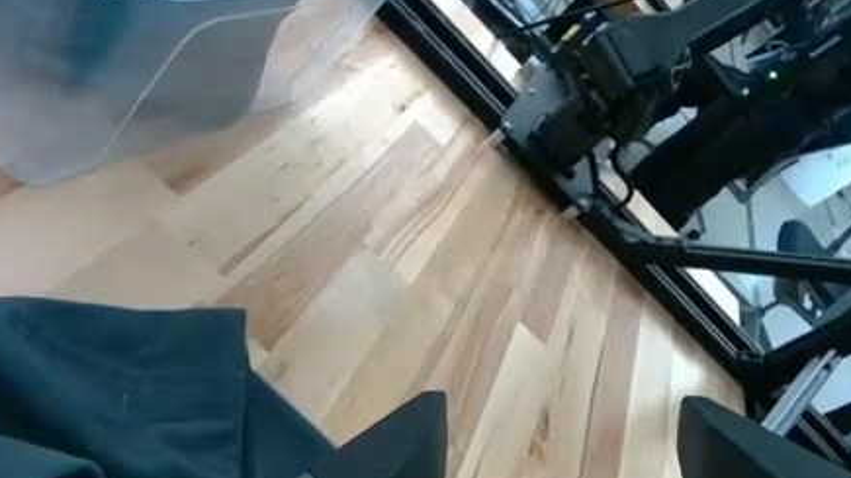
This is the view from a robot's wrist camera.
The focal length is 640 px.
Q: Which way should I jog the tool to line it up with the grey cloth at (90, 428), left or right?
A: Looks like left.
